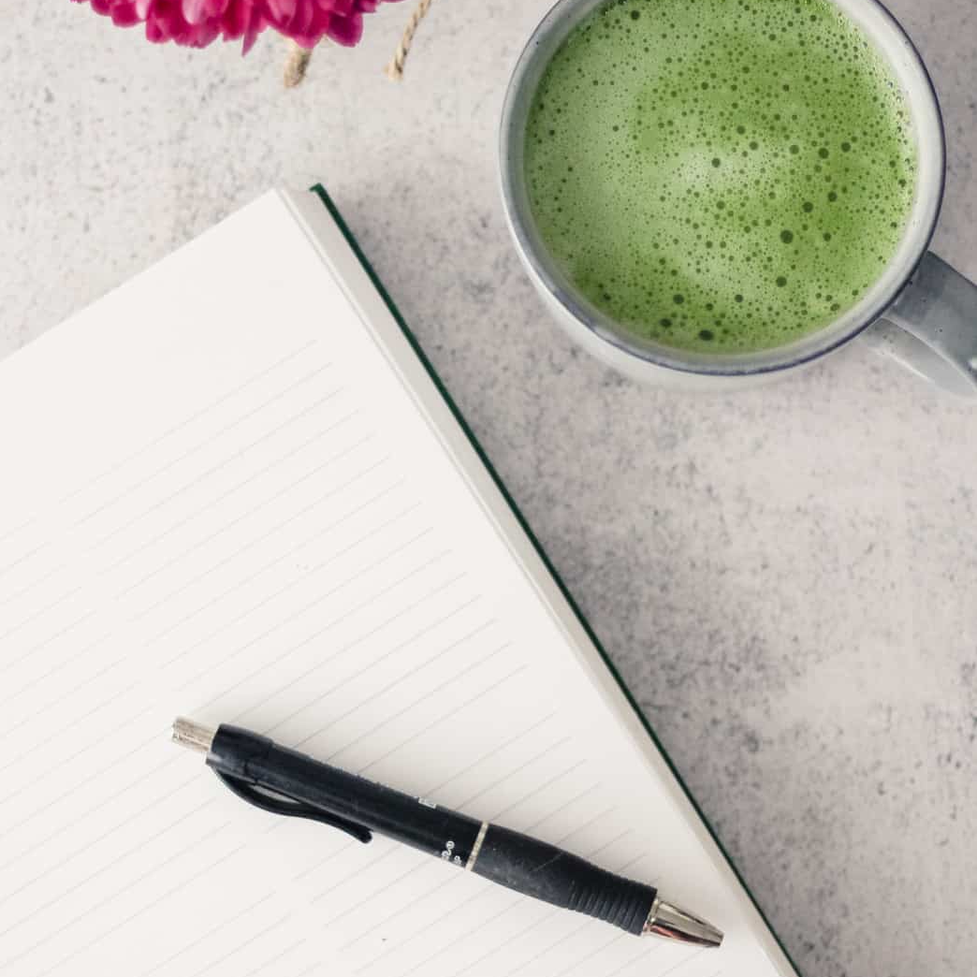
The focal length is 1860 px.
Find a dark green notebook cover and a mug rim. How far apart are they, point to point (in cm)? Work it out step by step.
Dark green notebook cover: at (724, 856), depth: about 45.3 cm
Mug rim: at (545, 256), depth: about 42.9 cm
Gap in the image plane: about 14.9 cm
Depth gap = 45.3 - 42.9 = 2.4 cm
Distance = sqrt(gap in the image plane^2 + depth gap^2) = sqrt(14.9^2 + 2.4^2) = 15.1 cm
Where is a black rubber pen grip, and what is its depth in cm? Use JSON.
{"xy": [561, 879], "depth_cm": 43.4}
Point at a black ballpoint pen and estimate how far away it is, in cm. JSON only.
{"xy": [433, 833], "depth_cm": 43.9}
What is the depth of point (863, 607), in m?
0.47
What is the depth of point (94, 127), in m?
0.49
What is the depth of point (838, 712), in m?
0.47
